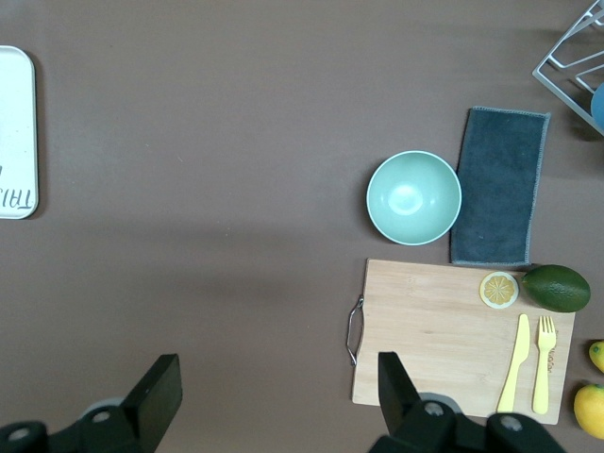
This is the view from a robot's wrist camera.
Give me the range from the camera to point column 556, row 49. (Unit: centimeters) Reply in plain English. 54 centimeters or so.
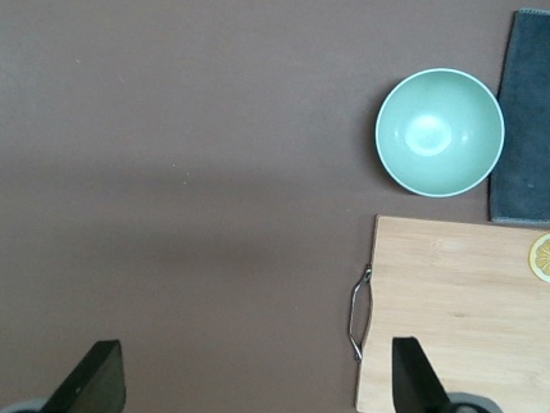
Give me the range from the camera to point column 196, row 85. (Unit: centimeters) Reply in plain English. 56 centimeters or so.
